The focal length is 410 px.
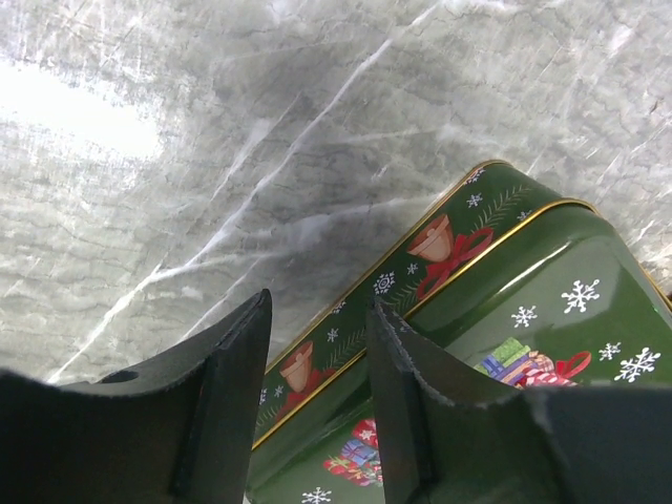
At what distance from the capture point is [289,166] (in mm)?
153

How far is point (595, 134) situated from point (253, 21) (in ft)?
0.49

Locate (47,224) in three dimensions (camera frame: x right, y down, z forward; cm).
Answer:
(-10.1, -1.1, 14.4)

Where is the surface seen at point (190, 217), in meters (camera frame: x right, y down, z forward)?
(-0.054, -0.014, 0.155)

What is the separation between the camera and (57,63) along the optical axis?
0.12 meters

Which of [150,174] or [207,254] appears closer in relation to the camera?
[150,174]

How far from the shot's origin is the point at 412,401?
69 mm

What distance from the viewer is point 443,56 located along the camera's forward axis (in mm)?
146

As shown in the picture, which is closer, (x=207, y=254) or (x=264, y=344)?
(x=264, y=344)

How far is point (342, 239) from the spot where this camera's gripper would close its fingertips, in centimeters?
3.6

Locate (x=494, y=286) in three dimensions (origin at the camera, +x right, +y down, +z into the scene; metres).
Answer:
(0.050, 0.010, 0.129)

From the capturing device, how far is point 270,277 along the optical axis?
176 mm

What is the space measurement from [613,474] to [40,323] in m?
0.19

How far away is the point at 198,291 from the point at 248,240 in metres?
0.03

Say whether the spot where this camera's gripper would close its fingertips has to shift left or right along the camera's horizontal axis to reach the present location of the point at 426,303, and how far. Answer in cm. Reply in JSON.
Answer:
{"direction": "right", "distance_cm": 3.8}

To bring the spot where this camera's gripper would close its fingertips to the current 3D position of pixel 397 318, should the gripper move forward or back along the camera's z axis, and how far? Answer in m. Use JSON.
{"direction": "back", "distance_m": 0.031}

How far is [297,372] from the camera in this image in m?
0.17

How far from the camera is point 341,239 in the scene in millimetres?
175

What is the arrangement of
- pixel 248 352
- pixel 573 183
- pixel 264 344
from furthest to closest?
1. pixel 573 183
2. pixel 264 344
3. pixel 248 352

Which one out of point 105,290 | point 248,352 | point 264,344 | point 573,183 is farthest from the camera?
point 573,183

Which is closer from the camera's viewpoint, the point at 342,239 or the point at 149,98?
the point at 149,98

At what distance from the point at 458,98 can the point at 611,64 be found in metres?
0.07

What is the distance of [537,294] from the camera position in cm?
12.9

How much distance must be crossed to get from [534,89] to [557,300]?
85 millimetres

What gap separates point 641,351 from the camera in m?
0.15

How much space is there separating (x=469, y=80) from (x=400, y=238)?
0.223 ft

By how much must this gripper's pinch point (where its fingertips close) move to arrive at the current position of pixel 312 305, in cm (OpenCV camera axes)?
(-0.4, 0.5, 3.9)
